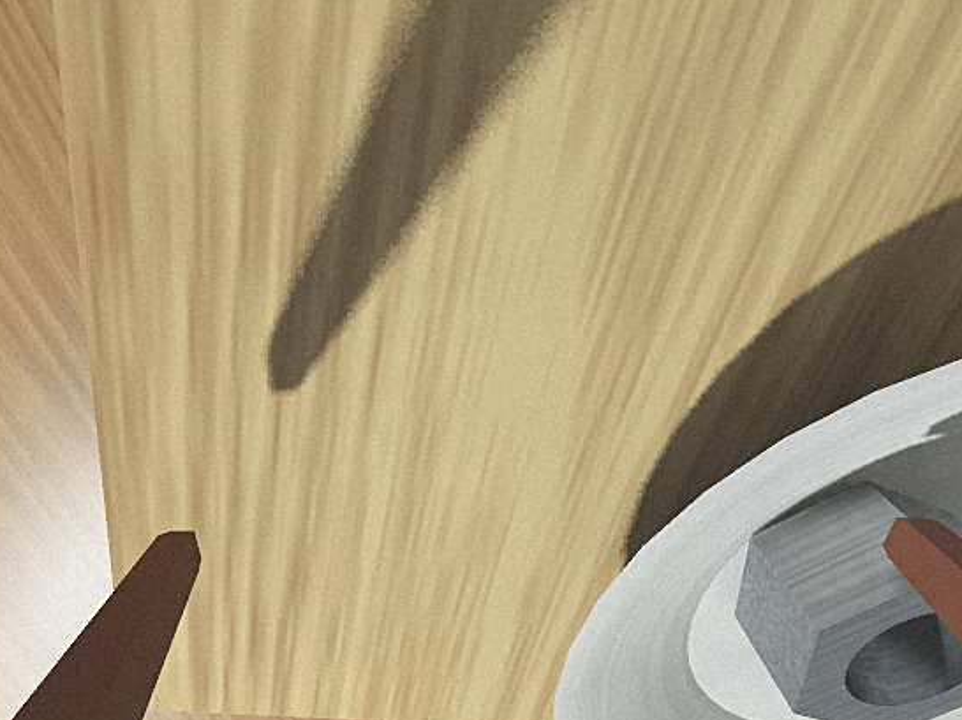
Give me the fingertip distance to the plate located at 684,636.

6 centimetres.

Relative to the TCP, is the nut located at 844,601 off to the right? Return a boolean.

True

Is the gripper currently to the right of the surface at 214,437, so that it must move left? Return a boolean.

True

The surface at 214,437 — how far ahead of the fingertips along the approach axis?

2 centimetres.

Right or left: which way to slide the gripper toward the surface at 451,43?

Left.

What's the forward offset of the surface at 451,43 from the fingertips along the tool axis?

2 centimetres.

